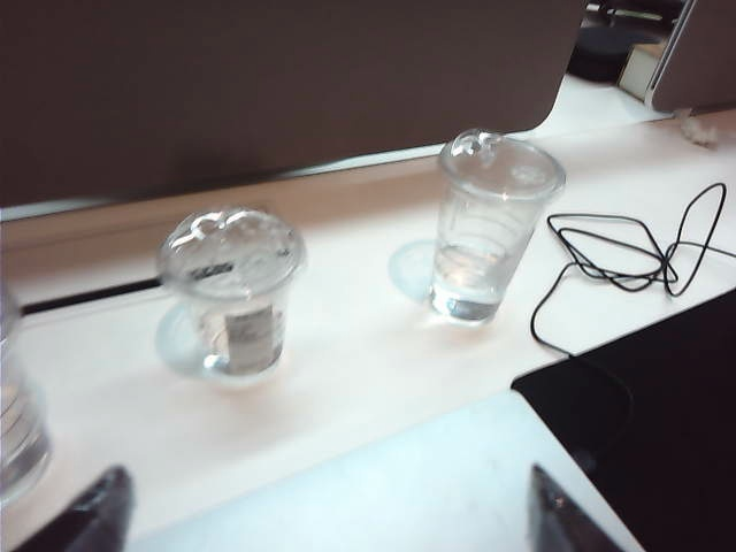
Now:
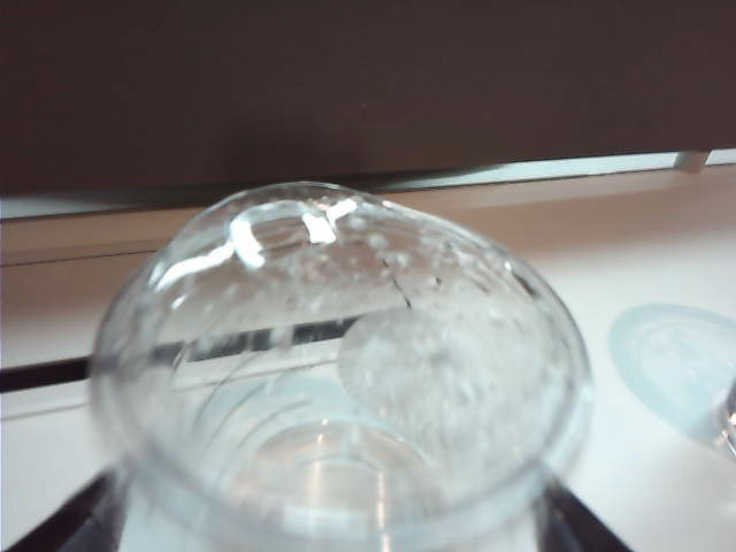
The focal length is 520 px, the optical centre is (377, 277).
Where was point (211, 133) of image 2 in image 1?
[164, 156]
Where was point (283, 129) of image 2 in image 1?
[207, 149]
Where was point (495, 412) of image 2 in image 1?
[321, 296]
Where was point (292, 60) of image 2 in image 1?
[209, 112]
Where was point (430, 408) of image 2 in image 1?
[290, 296]
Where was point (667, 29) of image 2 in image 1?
[440, 72]
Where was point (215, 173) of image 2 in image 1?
[168, 177]
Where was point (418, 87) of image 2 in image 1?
[287, 119]
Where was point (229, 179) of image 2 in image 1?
[177, 180]
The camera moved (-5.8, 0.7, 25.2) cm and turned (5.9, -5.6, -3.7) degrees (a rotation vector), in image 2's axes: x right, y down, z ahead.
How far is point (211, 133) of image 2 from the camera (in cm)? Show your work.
In image 1: (164, 156)
Lens distortion: small
With the camera's turn undone = (164, 156) rotated by (-5.9, 5.6, 3.7) degrees = (231, 203)
Parallax in y = 203 - 133 = 70 px
Pixels from centre = 203 - 277 = -74 px
Depth = (focal length * move down - pixels from centre * move ahead) / parallax = (520 * 0.7 - (-74) * 25.2) / 70 = (364 - (-1864.8)) / 70 = 2228.8 / 70 = 31.8 cm
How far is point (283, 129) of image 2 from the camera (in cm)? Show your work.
In image 1: (207, 149)
Lens distortion: small
With the camera's turn undone = (207, 149) rotated by (-5.9, 5.6, 3.7) degrees = (271, 199)
Parallax in y = 199 - 129 = 70 px
Pixels from centre = 199 - 277 = -78 px
Depth = (focal length * move down - pixels from centre * move ahead) / parallax = (520 * 0.7 - (-78) * 25.2) / 70 = (364 - (-1965.6)) / 70 = 2329.6 / 70 = 33.3 cm
